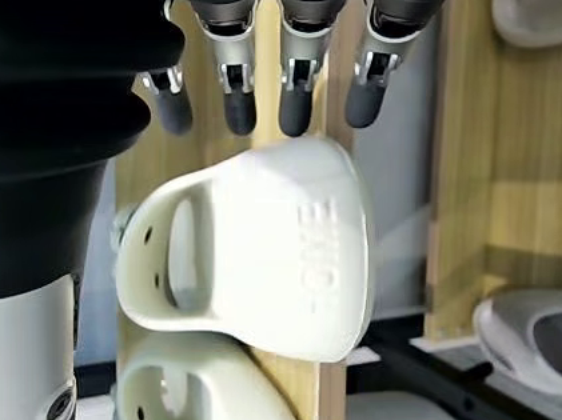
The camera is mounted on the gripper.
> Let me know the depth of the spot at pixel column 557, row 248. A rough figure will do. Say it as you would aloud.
forty-four centimetres
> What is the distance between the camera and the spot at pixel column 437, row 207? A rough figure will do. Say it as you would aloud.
forty-eight centimetres
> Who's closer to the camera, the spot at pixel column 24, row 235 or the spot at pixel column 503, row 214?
the spot at pixel column 24, row 235
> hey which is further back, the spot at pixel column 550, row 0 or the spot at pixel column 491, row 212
the spot at pixel column 491, row 212
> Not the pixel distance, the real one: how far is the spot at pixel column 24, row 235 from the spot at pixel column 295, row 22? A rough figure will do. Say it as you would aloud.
ten centimetres
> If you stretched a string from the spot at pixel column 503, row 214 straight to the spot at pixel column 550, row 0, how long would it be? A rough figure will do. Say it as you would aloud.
twenty-two centimetres
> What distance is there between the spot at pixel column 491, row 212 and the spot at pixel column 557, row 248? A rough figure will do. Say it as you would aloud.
eight centimetres
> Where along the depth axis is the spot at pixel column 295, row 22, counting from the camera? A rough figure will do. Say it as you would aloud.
thirteen centimetres
